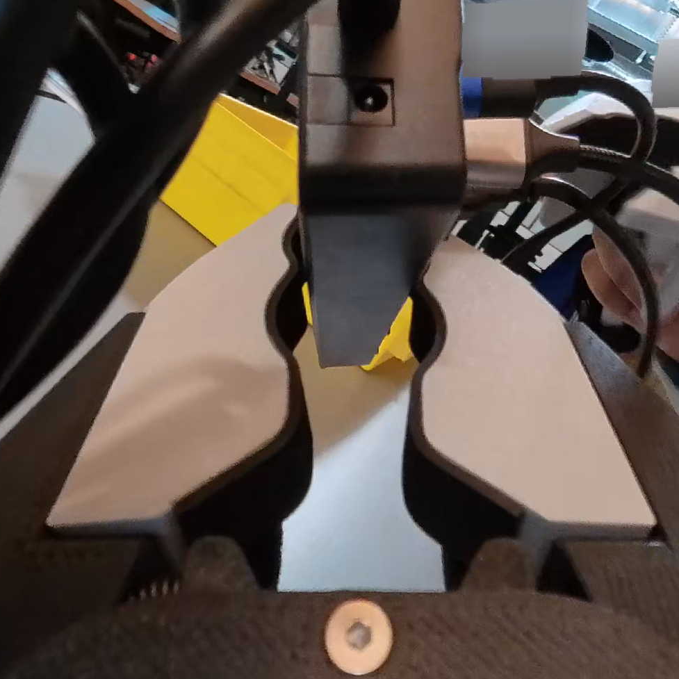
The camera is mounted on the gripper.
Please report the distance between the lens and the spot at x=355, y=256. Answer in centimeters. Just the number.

8.1

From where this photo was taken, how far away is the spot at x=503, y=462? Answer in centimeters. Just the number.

7.2

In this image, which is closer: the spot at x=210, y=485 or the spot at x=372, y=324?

spot at x=210, y=485

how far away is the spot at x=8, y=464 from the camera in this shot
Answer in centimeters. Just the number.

7.5

